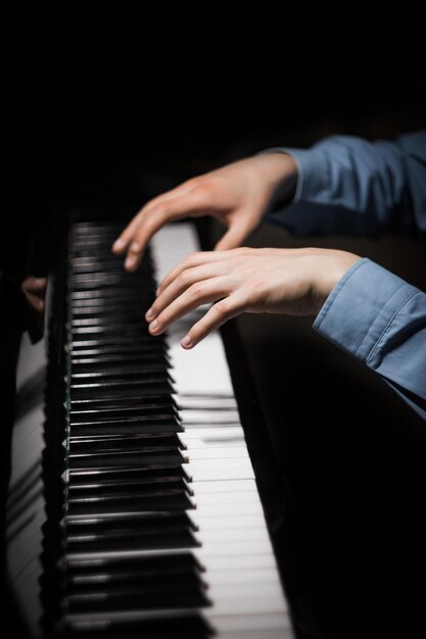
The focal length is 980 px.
1. I want the one farther from the camera, the black piano key seen at 142,628 or the shirt cuff seen at 363,309.
shirt cuff
2. Please tell me whether the point at 59,359 or the point at 423,228 is farther from the camera.
point at 423,228
3. Quick check: how far is the shirt cuff seen at 363,309 from the black piano key seen at 142,628? (Unit: centimeters) Leave out the unit.
28.5
4. Can you tell me whether the point at 235,499 or the point at 129,310 is closer to the camera?
point at 235,499
5. What distance is there between the point at 423,228 and the point at 129,310? (Unit: centimeters) Leave out the unit.
35.5
6. Distance from the point at 59,359 to the point at 235,499? (Unit: centimeters) Leave out the unit.
18.9
